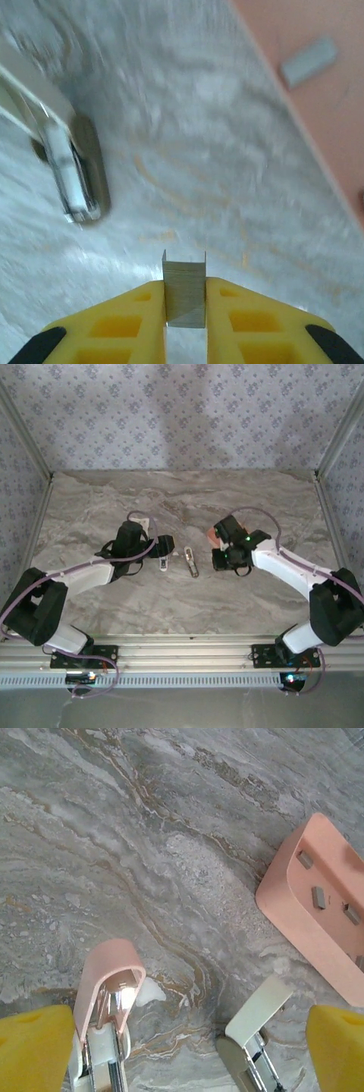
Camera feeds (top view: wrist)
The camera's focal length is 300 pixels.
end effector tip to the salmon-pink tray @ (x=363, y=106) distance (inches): 5
